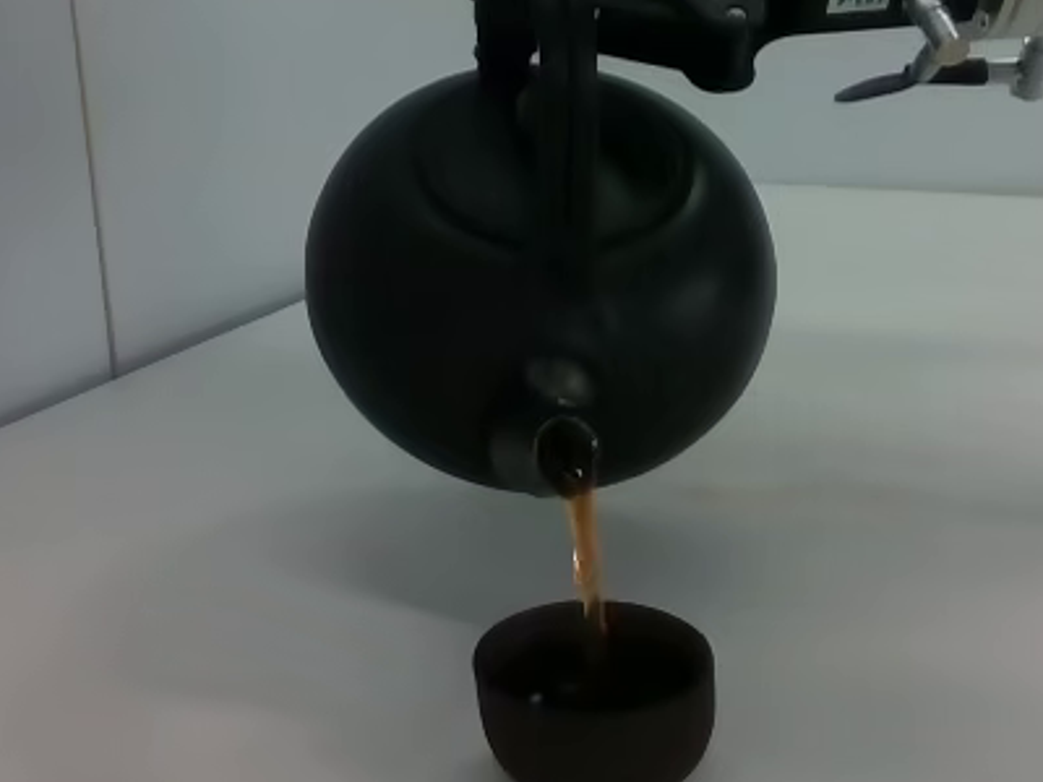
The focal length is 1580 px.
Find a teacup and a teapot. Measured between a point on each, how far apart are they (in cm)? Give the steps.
Teacup: pixel (595, 702), depth ≈ 35.5 cm
Teapot: pixel (541, 277), depth ≈ 36.3 cm
Difference across the image ≈ 9.5 cm
Depth difference = 36.3 − 35.5 = 0.8 cm
Total distance = √(difference across the image² + depth difference²) = √(9.5² + 0.8²) = 9.5 cm
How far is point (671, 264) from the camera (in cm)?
36.8
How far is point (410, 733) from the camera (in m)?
0.372
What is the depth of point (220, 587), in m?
0.459
